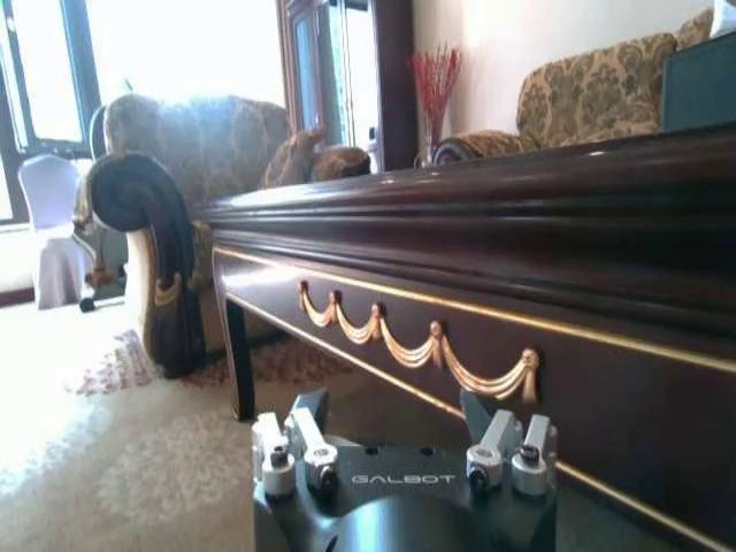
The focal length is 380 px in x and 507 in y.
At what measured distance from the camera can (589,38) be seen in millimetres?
2065

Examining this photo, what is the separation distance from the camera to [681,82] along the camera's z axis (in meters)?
0.459

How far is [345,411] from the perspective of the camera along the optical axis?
1142 mm

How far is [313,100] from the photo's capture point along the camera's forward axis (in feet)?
13.098

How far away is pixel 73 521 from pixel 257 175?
157.3 cm

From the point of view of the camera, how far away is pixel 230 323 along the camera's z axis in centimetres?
111.4

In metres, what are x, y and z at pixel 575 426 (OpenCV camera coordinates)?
(0.169, 0.089, 0.308)

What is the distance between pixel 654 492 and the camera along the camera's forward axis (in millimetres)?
267

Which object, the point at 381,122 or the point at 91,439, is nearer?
the point at 91,439

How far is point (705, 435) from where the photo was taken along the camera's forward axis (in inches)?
9.37

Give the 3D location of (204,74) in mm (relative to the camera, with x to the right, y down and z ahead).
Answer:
(-1741, -1629, 3846)

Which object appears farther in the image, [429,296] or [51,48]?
[51,48]

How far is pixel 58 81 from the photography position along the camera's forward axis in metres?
3.214

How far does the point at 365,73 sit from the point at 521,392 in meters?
3.508

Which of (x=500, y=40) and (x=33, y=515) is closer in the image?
(x=33, y=515)

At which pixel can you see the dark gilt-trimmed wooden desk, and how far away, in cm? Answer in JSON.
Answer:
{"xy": [484, 288], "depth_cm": 35.4}

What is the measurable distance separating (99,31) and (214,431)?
3651 millimetres

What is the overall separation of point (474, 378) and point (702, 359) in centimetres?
18.5
